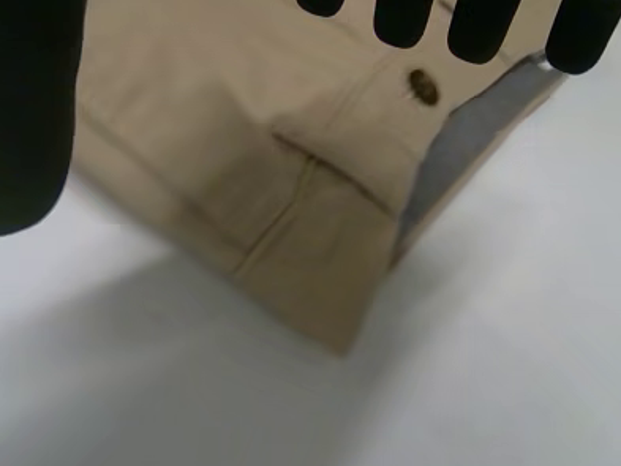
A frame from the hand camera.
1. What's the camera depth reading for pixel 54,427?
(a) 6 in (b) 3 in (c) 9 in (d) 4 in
(a) 6 in
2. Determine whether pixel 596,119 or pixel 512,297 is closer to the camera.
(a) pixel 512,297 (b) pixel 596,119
(a) pixel 512,297
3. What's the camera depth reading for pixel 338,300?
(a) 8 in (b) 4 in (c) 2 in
(a) 8 in
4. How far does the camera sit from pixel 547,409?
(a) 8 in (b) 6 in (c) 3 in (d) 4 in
(a) 8 in
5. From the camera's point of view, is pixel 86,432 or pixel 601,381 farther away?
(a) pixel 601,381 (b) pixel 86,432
(a) pixel 601,381
